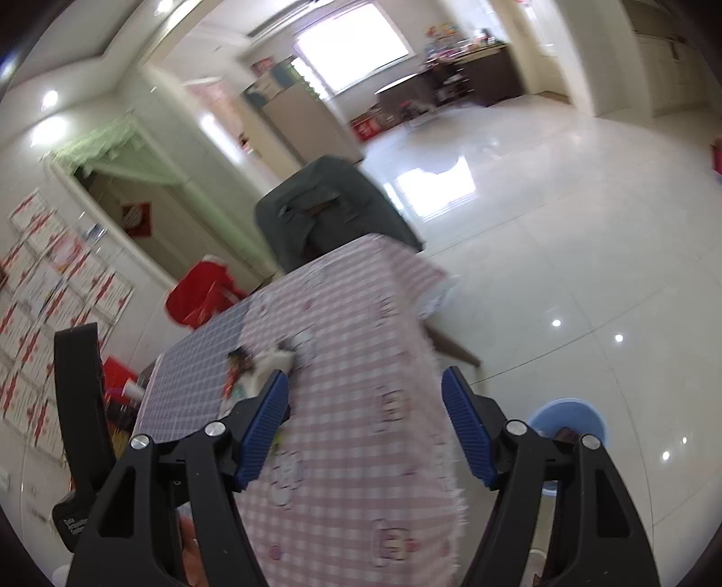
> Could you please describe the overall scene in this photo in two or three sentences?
The photo shows a bright indoor room with glossy pale floor tiles and a table covered by a pink checked cloth in the foreground. A chair with a dark garment draped over it stands by the table, and rows of paper certificates hang on the wall at the left. At the far end, a large window lets in daylight near some dark desks or cabinets.
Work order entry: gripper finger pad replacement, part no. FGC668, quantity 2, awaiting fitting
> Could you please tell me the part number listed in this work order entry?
The part number listed is FGC668.
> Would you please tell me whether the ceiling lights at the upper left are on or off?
They are on.
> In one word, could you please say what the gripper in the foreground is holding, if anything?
Nothing
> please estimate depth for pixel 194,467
5.5 centimeters
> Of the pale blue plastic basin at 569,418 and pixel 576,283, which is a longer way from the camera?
Pixel 576,283
